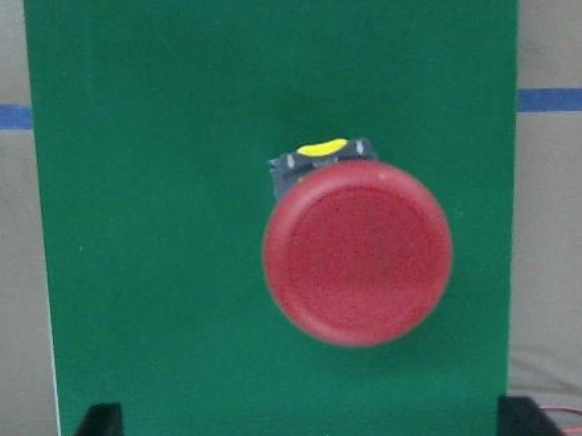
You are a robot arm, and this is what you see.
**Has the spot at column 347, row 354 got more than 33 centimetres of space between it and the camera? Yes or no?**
no

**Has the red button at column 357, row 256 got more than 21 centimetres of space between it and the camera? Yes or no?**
no

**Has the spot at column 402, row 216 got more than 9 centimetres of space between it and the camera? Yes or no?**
yes

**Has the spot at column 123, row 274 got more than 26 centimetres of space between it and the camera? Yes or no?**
no

